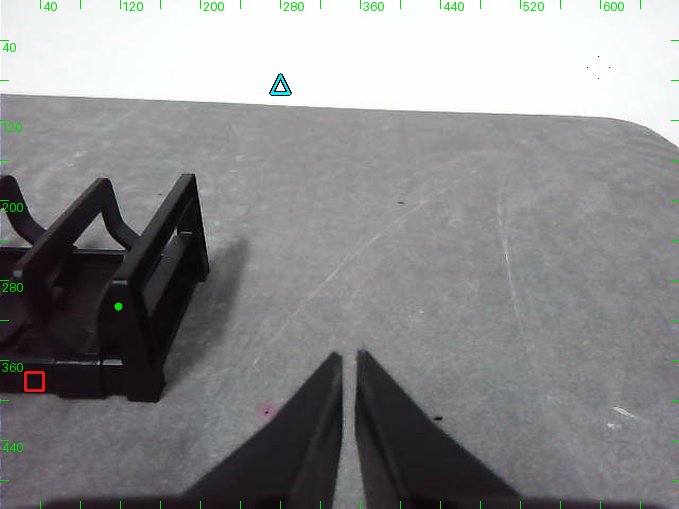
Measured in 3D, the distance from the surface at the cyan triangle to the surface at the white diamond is 45 cm.
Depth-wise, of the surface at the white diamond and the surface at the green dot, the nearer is the surface at the green dot.
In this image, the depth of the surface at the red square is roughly 25 cm.
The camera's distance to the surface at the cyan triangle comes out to 68 cm.
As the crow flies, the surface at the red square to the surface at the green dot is 8 cm.
